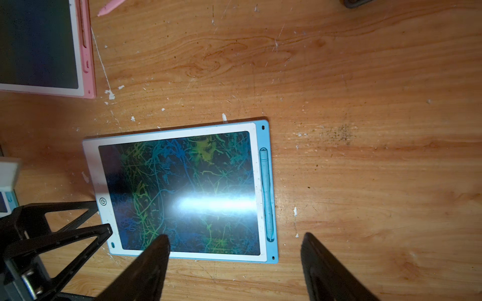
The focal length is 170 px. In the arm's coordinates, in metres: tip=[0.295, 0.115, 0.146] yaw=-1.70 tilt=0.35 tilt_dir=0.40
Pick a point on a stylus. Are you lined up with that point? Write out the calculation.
Stylus: pixel (263, 152)
Where the gripper would land: (255, 173)
Error right in the picture ~ 0.010 m
Error up in the picture ~ 0.026 m
Picture right, in the arm's axes = (cos(yaw), sin(yaw)) = (cos(-1.70), sin(-1.70)) = (-0.129, -0.992)
Picture up, in the arm's axes = (-sin(yaw), cos(yaw)) = (0.992, -0.129)
Move = error right * picture right + error up * picture up = 0.010 * (-0.129, -0.992) + 0.026 * (0.992, -0.129) = (0.025, -0.013) m
Target = tip + move = (0.295, 0.115) + (0.025, -0.013) = (0.320, 0.102) m
Length of the move = sqrt(0.025**2 + (-0.013)**2) = 0.028 m
Lined up (within 0.02 m)? 0.028 >= 0.02, so no
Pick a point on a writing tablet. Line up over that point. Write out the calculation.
Writing tablet: pixel (184, 183)
Where the gripper would land: (255, 173)
Error right in the picture ~ -0.101 m
Error up in the picture ~ -0.022 m
Picture right, in the arm's axes = (cos(yaw), sin(yaw)) = (cos(-1.70), sin(-1.70)) = (-0.129, -0.992)
Picture up, in the arm's axes = (-sin(yaw), cos(yaw)) = (0.992, -0.129)
Move = error right * picture right + error up * picture up = -0.101 * (-0.129, -0.992) + (-0.022) * (0.992, -0.129) = (-0.009, 0.103) m
Target = tip + move = (0.295, 0.115) + (-0.009, 0.103) = (0.286, 0.218) m
Length of the move = sqrt((-0.009)**2 + 0.103**2) = 0.103 m
Lined up before the move (within 0.02 m)? 0.103 >= 0.02, so no
